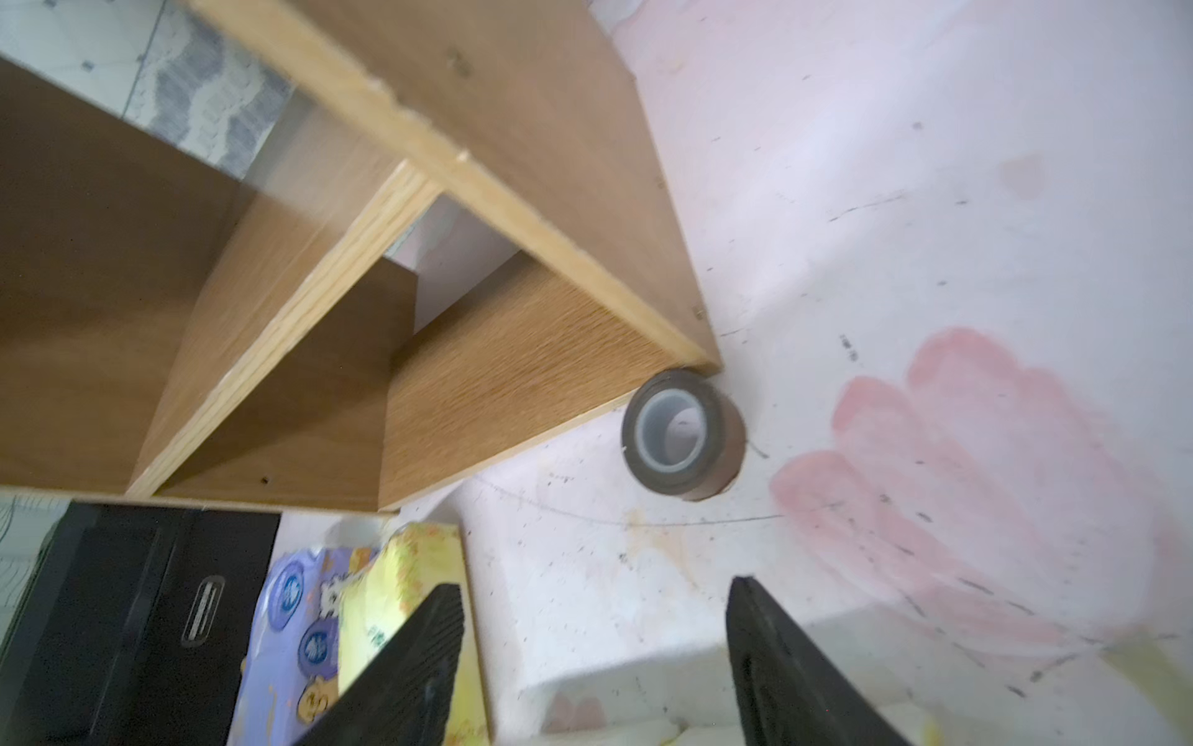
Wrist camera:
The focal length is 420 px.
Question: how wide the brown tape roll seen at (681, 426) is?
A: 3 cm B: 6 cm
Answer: B: 6 cm

